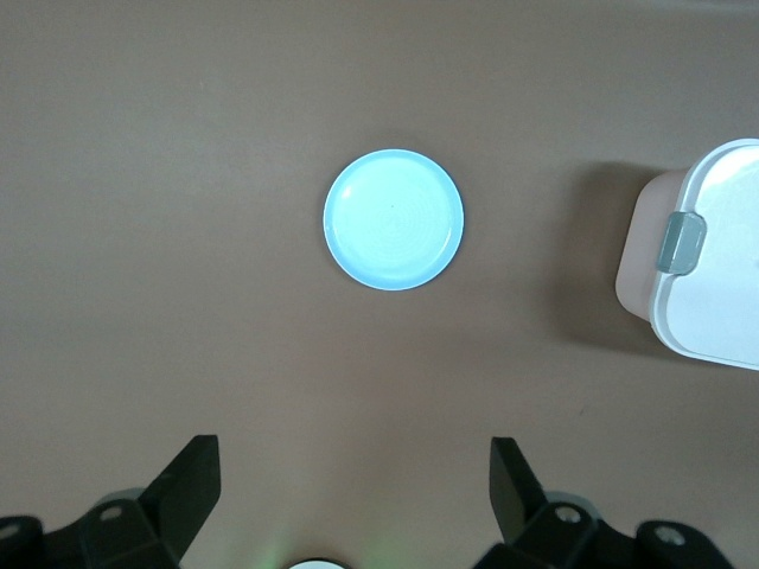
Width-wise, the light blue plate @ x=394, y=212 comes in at 185 millimetres.
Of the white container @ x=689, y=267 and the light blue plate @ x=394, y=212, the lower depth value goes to the white container.
